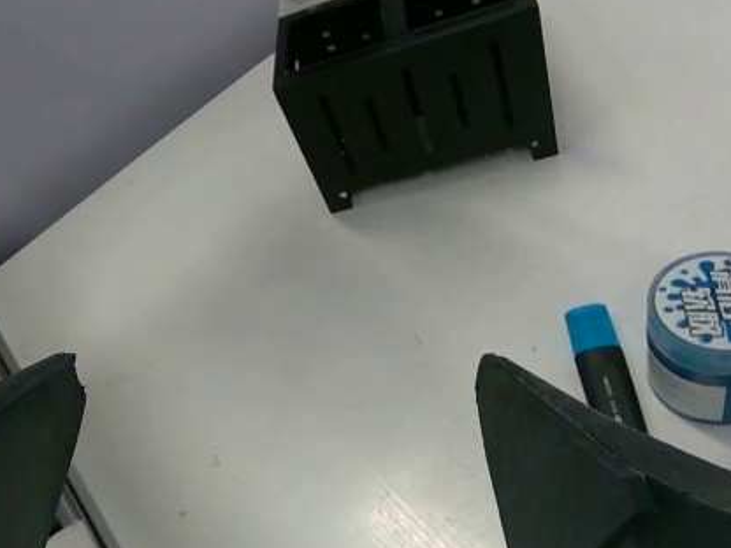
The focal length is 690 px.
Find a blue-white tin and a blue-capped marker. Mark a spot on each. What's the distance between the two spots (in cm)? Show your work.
Blue-white tin: pixel (719, 306), depth ≈ 33.2 cm
Blue-capped marker: pixel (598, 357), depth ≈ 39.7 cm
Difference across the image ≈ 4.5 cm
Depth difference = 39.7 - 33.2 = 6.5 cm
Total distance = √(difference across the image² + depth difference²) = √(4.5² + 6.5²) = 7.9 cm
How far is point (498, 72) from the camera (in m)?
0.485
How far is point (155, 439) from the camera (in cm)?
50.0
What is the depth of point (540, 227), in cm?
49.4
